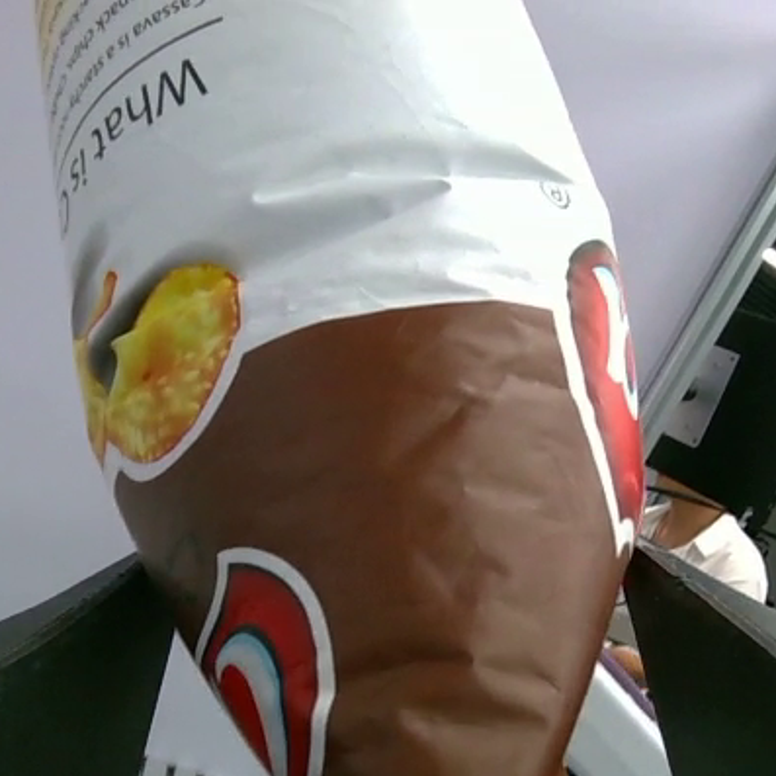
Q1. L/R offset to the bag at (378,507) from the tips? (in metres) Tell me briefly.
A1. Approximately 0.003 m to the left.

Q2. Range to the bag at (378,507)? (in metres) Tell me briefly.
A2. It's roughly 0.091 m from the lens.

